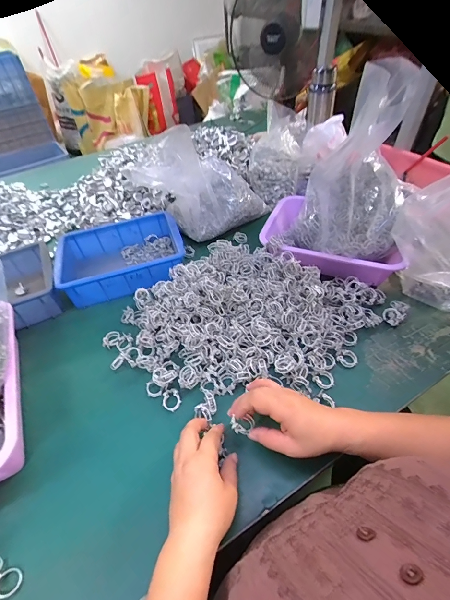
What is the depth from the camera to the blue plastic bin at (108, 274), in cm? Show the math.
Edge pixels: (54, 275), (184, 246)
Real span across the view ≈ 28.5 cm
Span in pixels = √((184 - 54)² + (275 - 246)²) = 133 px
Focal length ≈ 300 px
Depth = focal length · real span / span in pixels = 300 · 28.5 / 133 = 64.3 cm
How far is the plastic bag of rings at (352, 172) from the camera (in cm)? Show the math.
Edge pixels: (389, 57), (341, 256)
Real span across the view ≈ 34.1 cm
Span in pixels = √((389 - 341)² + (256 - 57)²) = 205 px
Depth = focal length · real span / span in pixels = 300 · 34.1 / 205 = 49.9 cm
